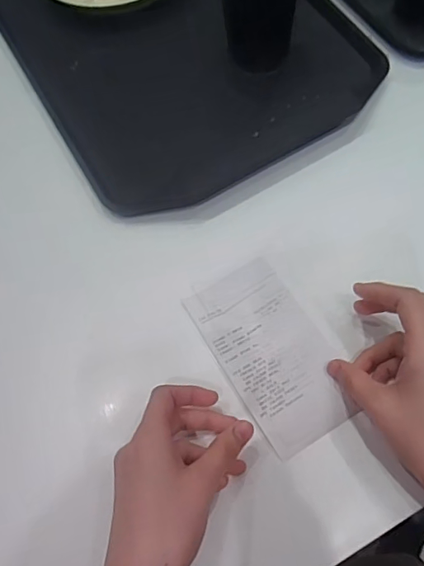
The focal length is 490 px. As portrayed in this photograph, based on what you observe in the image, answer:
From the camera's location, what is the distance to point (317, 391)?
0.35 m

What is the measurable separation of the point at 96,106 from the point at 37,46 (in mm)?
100

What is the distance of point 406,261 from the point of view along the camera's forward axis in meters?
0.96

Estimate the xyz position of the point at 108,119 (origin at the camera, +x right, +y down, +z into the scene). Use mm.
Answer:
(-97, -153, 471)

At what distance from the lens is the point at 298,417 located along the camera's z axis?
13.66 inches

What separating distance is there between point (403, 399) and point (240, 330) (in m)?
0.13

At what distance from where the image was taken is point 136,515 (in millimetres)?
269

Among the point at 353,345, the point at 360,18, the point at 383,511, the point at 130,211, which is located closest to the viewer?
the point at 383,511

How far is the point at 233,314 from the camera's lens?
1.266 feet

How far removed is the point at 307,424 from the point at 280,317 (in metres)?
0.08

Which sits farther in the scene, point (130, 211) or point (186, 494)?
point (130, 211)

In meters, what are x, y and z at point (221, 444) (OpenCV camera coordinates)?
(0.006, 0.102, 0.302)

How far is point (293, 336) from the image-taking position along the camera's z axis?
0.37m

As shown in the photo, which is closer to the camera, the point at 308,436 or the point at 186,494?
the point at 186,494

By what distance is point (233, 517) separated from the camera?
1.081 ft

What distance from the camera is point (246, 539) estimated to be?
1.059ft

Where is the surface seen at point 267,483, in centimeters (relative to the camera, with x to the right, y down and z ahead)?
(4.0, 14.2, 33.6)

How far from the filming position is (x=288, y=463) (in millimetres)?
340

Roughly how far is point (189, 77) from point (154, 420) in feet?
1.12

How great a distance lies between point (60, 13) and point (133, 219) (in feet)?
0.82

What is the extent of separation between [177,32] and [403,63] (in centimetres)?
22.4

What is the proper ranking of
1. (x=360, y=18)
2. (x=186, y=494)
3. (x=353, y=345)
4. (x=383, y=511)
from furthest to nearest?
(x=360, y=18) → (x=353, y=345) → (x=383, y=511) → (x=186, y=494)
